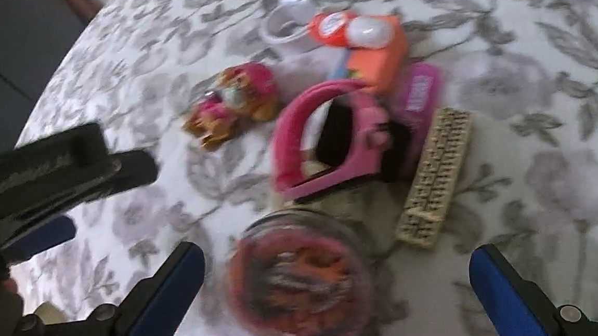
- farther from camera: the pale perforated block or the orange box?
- The orange box
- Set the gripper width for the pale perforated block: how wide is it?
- 2.3cm
